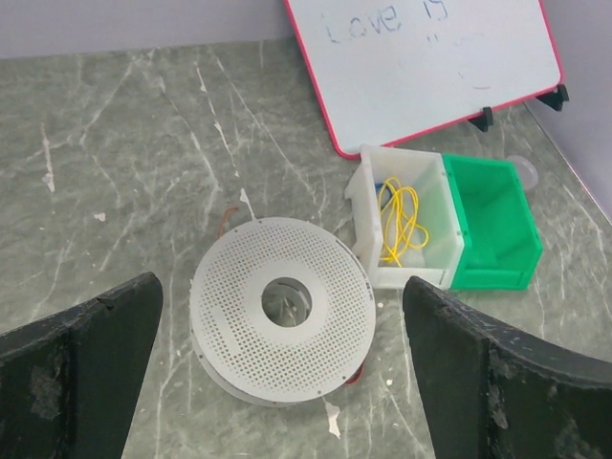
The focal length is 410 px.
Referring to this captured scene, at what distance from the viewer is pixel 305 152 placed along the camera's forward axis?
616 millimetres

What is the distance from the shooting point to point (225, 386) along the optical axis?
43.9 centimetres

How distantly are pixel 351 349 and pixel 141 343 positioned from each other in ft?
1.085

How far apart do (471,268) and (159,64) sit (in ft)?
1.816

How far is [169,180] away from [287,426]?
13.10 inches

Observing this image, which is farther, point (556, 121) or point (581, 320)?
point (556, 121)

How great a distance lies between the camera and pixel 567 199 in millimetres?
722

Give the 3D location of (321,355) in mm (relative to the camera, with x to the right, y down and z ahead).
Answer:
(16, 128, 420)

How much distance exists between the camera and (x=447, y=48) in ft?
2.156

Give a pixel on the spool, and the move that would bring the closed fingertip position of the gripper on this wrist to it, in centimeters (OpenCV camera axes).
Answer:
(283, 307), offset (-1.9, 7.6, 35.2)

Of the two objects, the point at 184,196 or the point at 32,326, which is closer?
the point at 32,326

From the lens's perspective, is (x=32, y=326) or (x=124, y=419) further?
(x=124, y=419)

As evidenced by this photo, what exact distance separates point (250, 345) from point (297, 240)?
130mm

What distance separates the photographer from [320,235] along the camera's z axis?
482mm

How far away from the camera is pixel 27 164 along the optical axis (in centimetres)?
49.6

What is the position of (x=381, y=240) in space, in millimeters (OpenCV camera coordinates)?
(88, 13, 487)

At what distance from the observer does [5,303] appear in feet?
1.388

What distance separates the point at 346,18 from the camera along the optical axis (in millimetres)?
626
